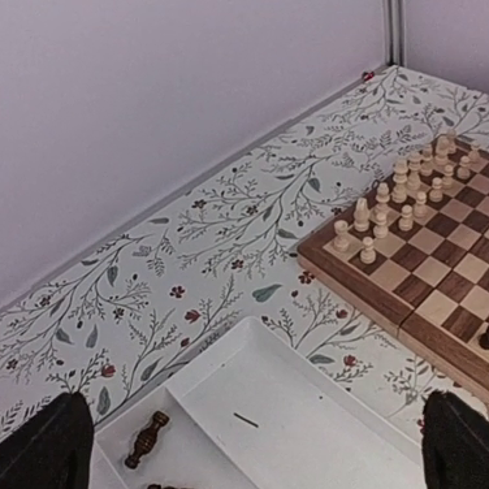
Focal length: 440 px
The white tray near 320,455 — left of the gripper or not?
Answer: nope
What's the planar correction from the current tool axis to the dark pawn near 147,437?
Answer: left by 9.4cm and down by 24.5cm
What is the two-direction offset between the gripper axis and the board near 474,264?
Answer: right by 21.7cm and down by 14.7cm
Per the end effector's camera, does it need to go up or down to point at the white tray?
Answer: down
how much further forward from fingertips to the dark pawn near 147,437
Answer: 15.3cm
